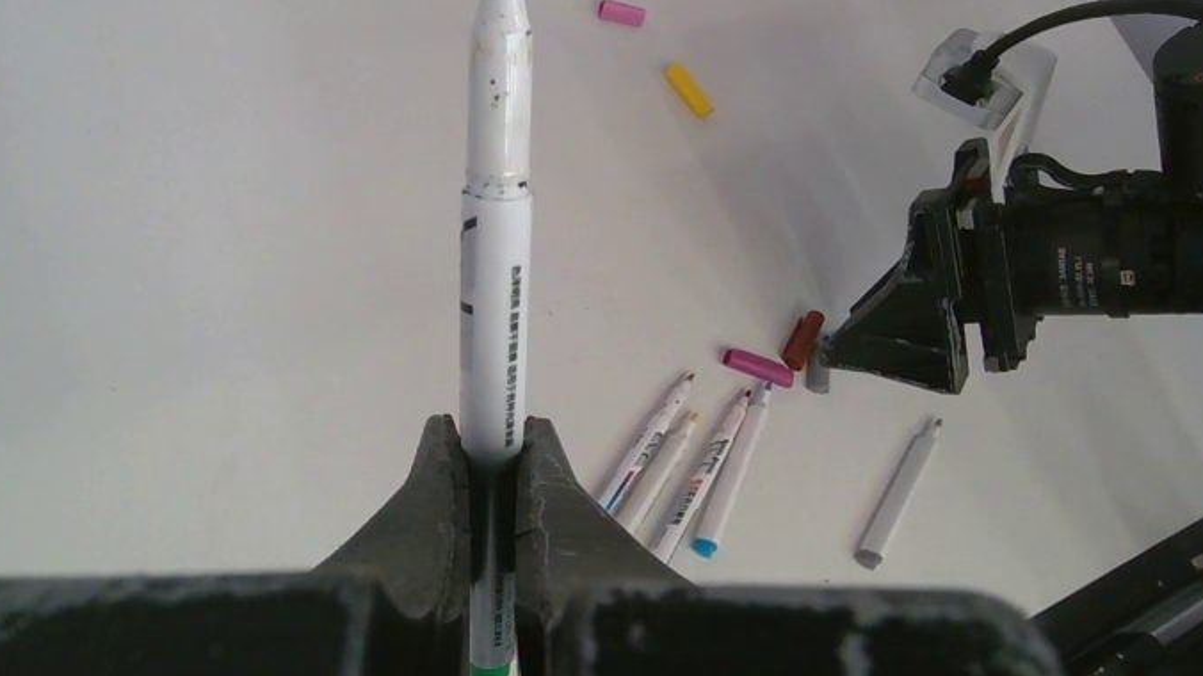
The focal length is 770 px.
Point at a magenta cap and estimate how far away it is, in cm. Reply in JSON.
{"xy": [741, 360], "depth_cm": 44.6}
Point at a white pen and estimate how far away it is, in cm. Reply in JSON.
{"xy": [732, 479], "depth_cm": 41.8}
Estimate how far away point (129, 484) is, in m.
0.35
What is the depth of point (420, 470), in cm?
10.8
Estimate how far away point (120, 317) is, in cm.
37.0
